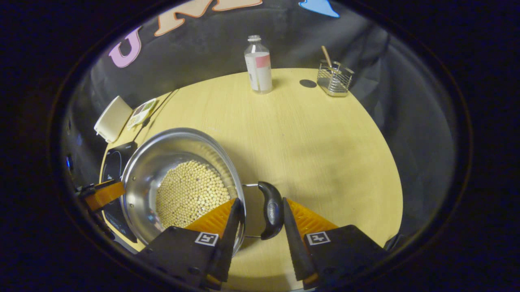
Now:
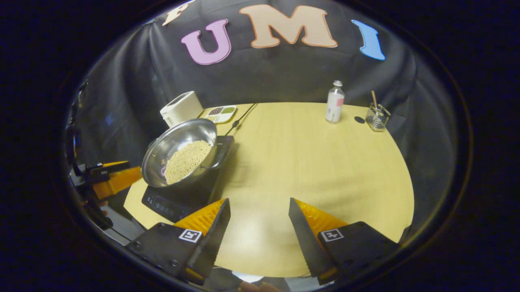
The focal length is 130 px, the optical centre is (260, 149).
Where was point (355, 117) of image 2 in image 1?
[300, 81]
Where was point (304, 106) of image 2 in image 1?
[228, 80]
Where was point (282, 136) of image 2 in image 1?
[189, 125]
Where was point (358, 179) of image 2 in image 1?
[298, 181]
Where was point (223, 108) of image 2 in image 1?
[145, 104]
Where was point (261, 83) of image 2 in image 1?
[176, 66]
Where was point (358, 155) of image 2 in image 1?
[301, 137]
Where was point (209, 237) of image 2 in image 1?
on the gripper
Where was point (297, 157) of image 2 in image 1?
hidden
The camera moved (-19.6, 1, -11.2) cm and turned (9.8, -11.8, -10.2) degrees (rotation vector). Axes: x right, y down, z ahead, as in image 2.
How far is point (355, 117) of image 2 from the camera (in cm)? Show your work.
Same point in image 1: (300, 81)
Lens distortion: too large to triangulate
Depth by eye ≈ 48.3 cm
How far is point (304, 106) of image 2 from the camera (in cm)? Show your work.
Same point in image 1: (228, 80)
Lens distortion: too large to triangulate
Depth by eye ≈ 58.7 cm
